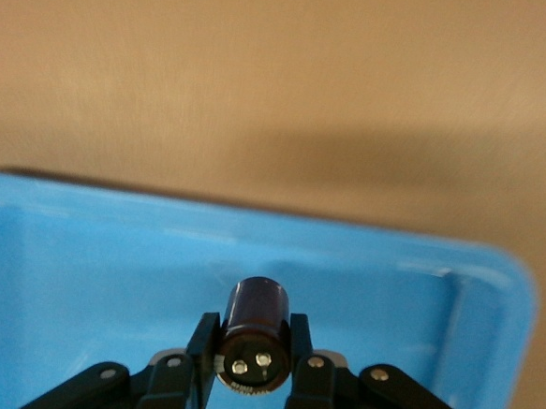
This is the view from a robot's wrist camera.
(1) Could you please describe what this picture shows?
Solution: A black gripper holds a dark cylindrical component with two metal terminals over a blue tray on a tan surface.
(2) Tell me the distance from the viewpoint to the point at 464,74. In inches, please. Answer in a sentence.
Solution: It's roughly 7.4 inches from the lens.
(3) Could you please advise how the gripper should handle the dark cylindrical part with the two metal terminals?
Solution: Hold it gently but securely around its sides, and avoid touching or bridging the metal terminals.
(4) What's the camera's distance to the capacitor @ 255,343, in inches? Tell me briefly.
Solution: 5.0 inches from the camera.
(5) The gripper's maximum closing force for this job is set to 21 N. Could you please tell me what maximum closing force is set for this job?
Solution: The maximum closing force is set to 21 N.
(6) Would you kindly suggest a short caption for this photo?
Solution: Gripper holding a cylindrical component
